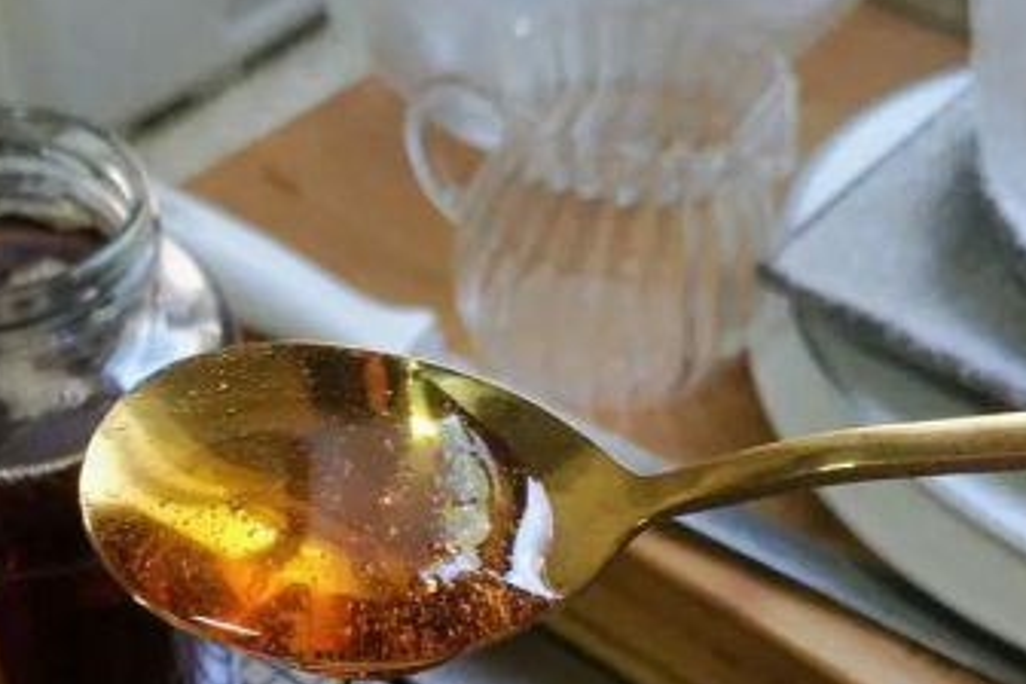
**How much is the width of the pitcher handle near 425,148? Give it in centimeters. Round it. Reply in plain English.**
The span of the pitcher handle near 425,148 from edge to edge is 2 cm.

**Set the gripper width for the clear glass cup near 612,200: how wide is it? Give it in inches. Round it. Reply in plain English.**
From the image, the width of the clear glass cup near 612,200 is estimated at 3 in.

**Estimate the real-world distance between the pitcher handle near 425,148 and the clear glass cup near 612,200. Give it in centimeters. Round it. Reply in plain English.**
The distance of the pitcher handle near 425,148 from the clear glass cup near 612,200 is about 7 cm.

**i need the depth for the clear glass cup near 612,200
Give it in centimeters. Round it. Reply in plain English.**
The clear glass cup near 612,200 lies at roughly 70 cm from the camera.

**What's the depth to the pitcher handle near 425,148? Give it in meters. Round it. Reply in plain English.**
The range from the camera to the pitcher handle near 425,148 is 0.76 m.

